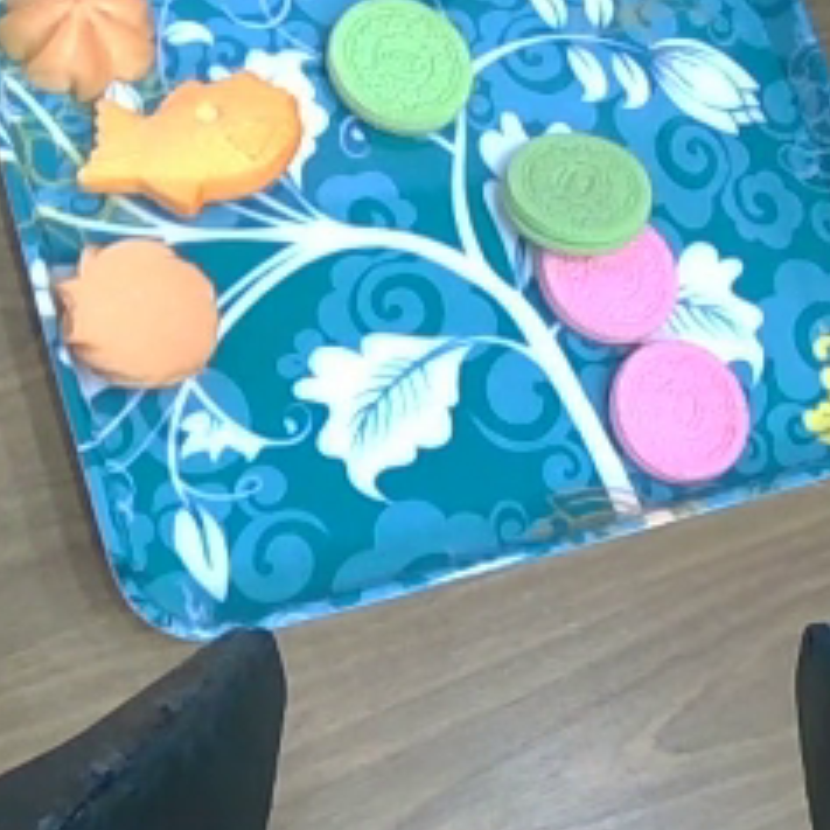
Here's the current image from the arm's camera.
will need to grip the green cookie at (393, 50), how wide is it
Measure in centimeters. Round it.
It measures about 4 centimeters.
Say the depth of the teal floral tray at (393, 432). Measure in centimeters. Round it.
38 centimeters, roughly.
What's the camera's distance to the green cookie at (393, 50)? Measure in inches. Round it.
The green cookie at (393, 50) sits about 16 inches away.
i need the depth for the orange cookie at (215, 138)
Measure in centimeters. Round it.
37 centimeters or so.
